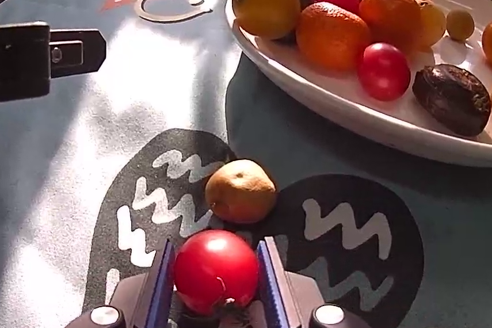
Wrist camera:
[request] From this photo, how wide is the small brownish-yellow fruit? Give it in mm.
[reply] 27 mm.
[request] Tell me the distance between the camera and the small brownish-yellow fruit. Give it in mm.
[reply] 135 mm.
[request] Depth of the red tomato from the viewer? Give it in mm.
[reply] 110 mm.
[request] How far away does the white oval dish sit from the point where this was shot? Give it in mm.
[reply] 123 mm.
